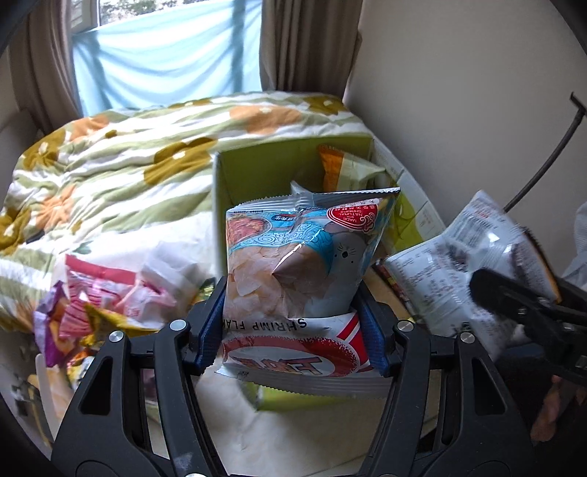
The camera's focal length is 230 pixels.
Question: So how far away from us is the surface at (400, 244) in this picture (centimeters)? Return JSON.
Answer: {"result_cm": 31.1}

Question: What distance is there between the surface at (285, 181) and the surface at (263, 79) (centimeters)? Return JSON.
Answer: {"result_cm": 118.5}

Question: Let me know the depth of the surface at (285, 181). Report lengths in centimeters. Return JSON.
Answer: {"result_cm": 34.8}

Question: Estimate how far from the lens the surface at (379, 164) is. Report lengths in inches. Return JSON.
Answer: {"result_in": 13.1}

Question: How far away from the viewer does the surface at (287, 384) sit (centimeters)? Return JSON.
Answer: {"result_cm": 8.5}

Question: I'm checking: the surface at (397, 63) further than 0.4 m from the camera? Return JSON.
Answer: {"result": true}

